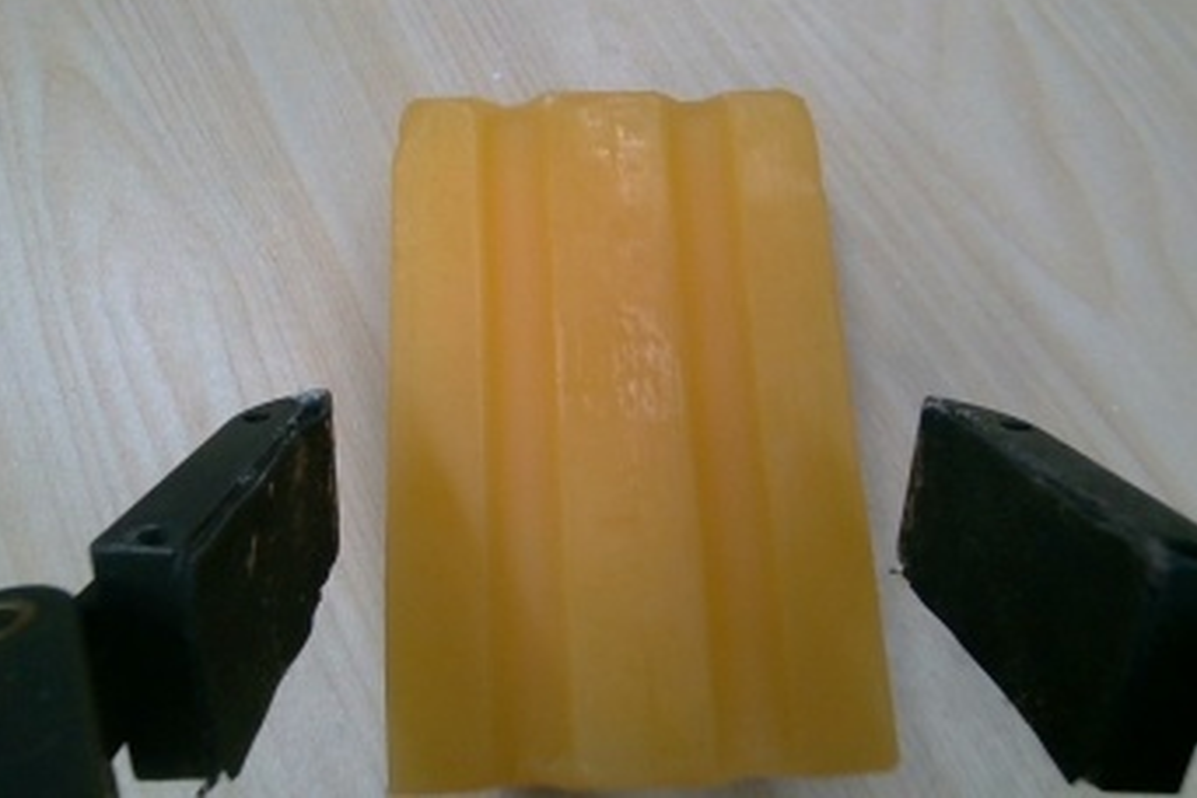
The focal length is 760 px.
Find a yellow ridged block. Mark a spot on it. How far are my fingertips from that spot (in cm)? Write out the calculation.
Where the fingertips would meet: at (605, 421), depth ≈ 11.2 cm
Yellow ridged block: at (628, 449), depth ≈ 11.4 cm
Forward = object depth − fingertip depth = 11.4 − 11.2 = 0.2 cm
Right of the fingertips ≈ 0.4 cm
Down from the fingertips ≈ 0.4 cm
Straight-line distance = √(forward² + right² + down²) = √(0.2² + 0.4² + 0.4²) = 0.6 cm
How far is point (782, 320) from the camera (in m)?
0.120
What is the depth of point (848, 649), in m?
0.108
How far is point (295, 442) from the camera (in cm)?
8.2
